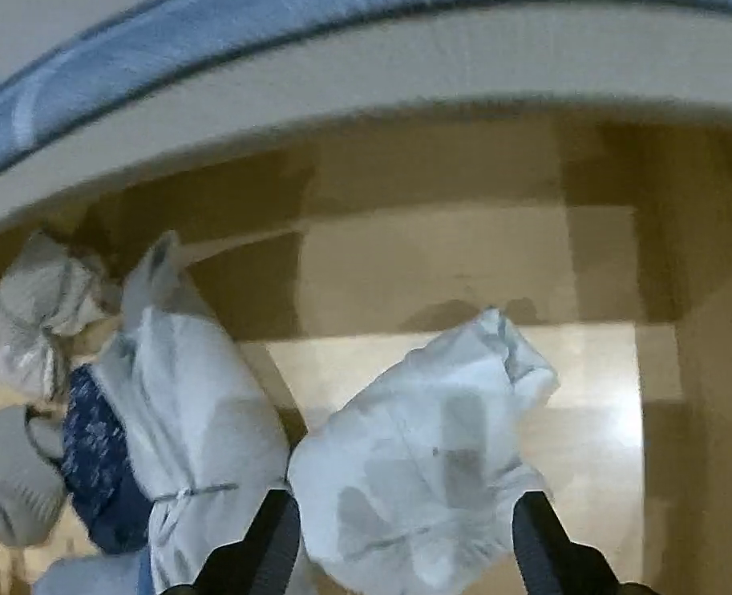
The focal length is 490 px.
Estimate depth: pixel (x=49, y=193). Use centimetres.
Roughly 9.1 cm.
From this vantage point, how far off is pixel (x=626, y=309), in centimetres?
Roughly 18.0 cm.
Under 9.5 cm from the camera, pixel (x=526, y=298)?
No.
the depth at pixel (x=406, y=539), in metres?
Roughly 0.150 m.
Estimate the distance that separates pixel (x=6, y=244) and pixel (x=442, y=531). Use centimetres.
Roughly 31.5 cm.
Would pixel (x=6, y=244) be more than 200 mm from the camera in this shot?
Yes.
